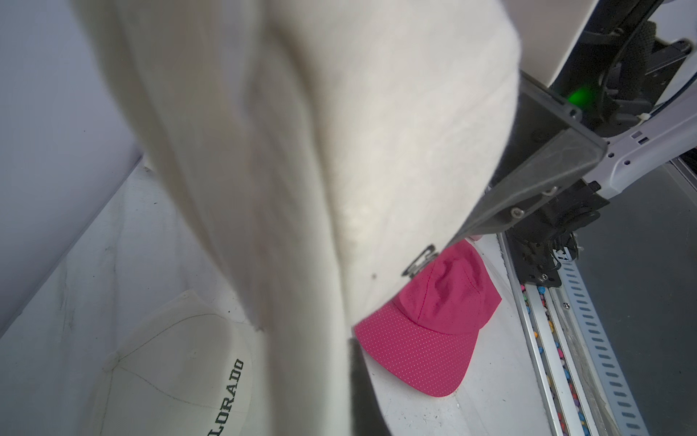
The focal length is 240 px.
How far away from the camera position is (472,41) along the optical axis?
0.051 m

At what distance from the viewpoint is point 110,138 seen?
1.447 ft

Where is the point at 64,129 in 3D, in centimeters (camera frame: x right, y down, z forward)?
(-41.9, -12.2, 36.7)

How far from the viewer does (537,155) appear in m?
0.117

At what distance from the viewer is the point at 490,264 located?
1.434ft

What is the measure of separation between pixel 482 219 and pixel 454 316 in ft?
0.897

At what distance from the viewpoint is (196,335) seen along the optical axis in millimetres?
247

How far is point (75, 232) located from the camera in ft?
1.290

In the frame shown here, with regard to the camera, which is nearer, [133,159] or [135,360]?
[135,360]

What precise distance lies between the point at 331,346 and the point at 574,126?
0.149 meters

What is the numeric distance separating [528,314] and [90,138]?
2.557ft

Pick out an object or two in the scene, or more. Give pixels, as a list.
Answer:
- hanging cream cap (340,150)

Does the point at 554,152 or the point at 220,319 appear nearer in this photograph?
the point at 554,152

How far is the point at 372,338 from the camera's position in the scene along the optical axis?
33.7 centimetres

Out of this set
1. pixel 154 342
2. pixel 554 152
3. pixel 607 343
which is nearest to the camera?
pixel 554 152

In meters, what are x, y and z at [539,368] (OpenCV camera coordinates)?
(0.287, 0.209, 0.355)

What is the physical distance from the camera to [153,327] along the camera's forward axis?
0.800 feet

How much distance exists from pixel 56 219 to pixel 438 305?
585 mm
